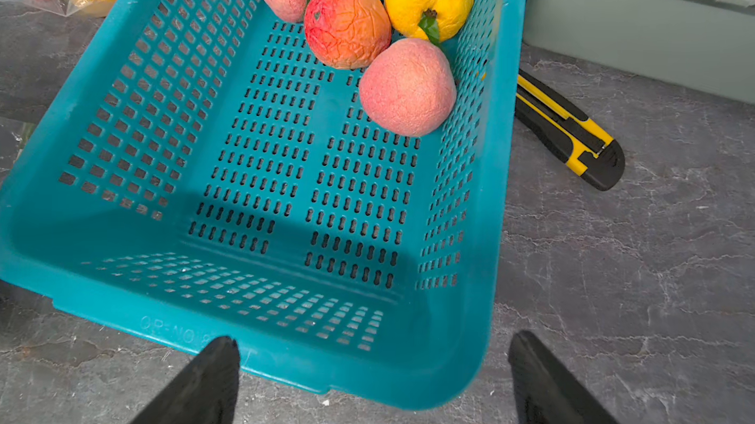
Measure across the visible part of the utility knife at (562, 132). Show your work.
True span ≈ 4.1 cm
Opposite edges: (548, 149), (582, 110)
Apparent span = √((582 − 548)² + (149 − 110)²) = 52 px
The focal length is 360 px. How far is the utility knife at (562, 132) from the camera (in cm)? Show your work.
Distance = focal length × true span / apparent span = 360 × 4.1 / 52 = 28.4 cm
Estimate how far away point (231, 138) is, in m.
0.315
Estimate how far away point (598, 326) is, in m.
0.245
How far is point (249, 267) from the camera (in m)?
0.267
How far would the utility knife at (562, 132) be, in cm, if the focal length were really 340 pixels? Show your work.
Distance = focal length × true span / apparent span = 340 × 4.1 / 52 = 26.8 cm
